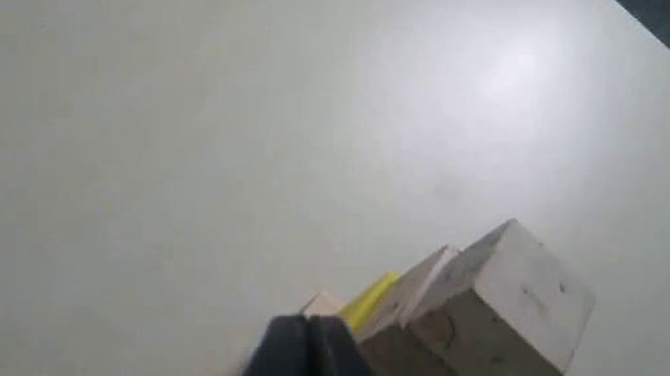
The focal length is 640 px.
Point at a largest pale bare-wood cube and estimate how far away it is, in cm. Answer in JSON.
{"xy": [506, 312], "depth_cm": 20.4}
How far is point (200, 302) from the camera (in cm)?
40.3
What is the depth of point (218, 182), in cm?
44.9
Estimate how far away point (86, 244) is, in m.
0.39
